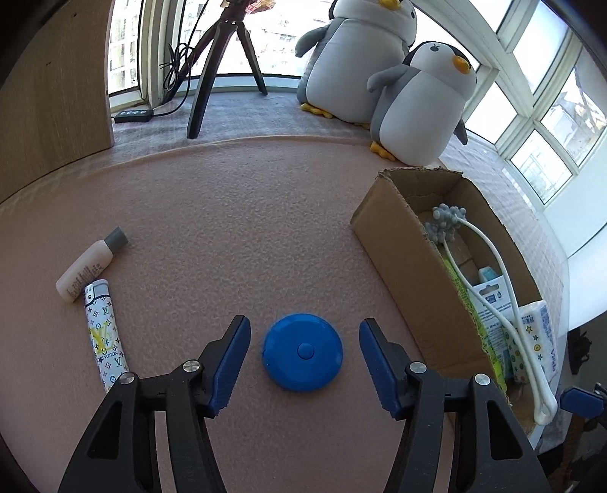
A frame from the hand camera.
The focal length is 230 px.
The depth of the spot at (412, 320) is 165 mm.
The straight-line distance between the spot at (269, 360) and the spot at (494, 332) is 211 mm.
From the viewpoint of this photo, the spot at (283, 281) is 166 mm away.
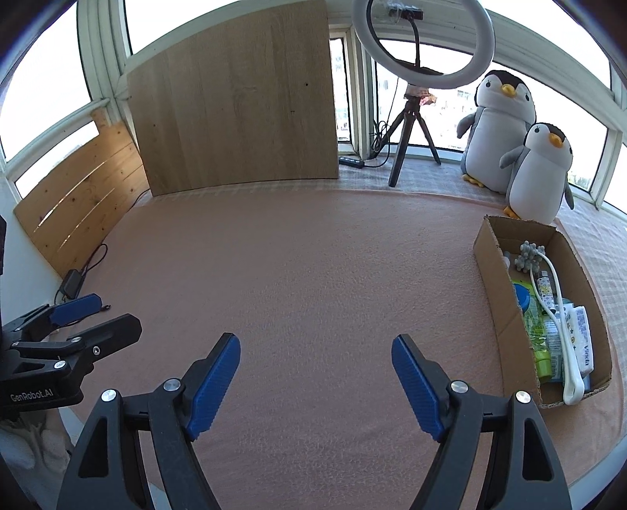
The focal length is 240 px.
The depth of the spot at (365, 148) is 512 mm.
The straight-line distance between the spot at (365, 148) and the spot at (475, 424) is 577 mm.
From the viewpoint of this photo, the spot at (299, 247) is 357 mm away.
